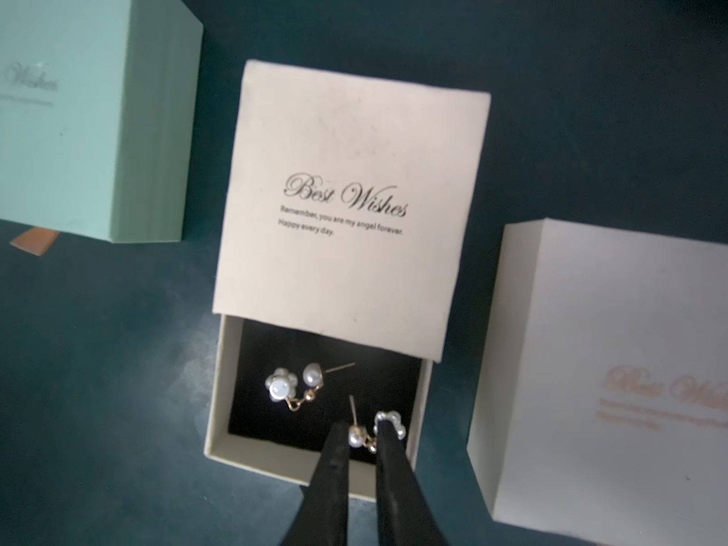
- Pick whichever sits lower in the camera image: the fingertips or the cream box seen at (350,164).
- the fingertips
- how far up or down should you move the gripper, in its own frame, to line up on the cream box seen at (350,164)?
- 7.1 cm up
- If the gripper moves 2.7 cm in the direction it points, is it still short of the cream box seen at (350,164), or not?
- yes
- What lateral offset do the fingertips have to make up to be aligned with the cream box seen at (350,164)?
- 0.5 cm left
